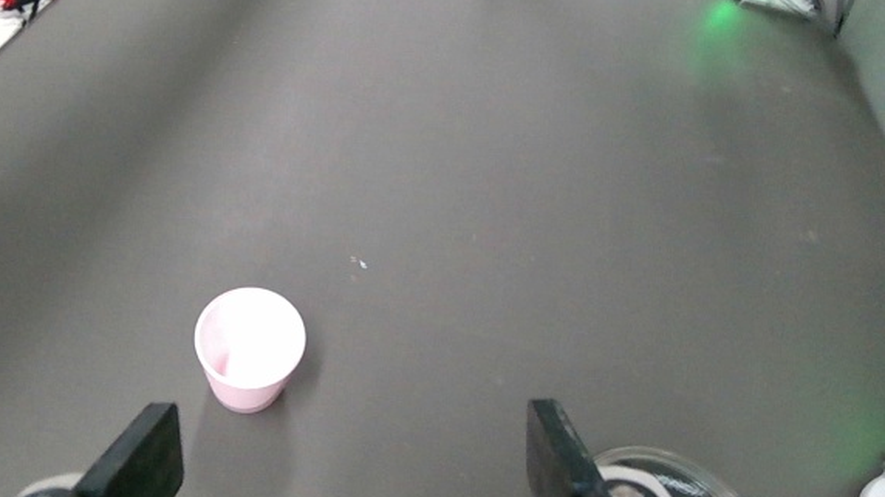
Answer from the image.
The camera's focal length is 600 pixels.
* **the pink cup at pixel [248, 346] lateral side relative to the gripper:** Left
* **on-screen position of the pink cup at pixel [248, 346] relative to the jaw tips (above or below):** Above
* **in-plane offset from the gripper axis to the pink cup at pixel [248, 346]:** Left 11 cm; down 7 cm
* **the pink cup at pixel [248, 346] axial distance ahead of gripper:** 31 cm
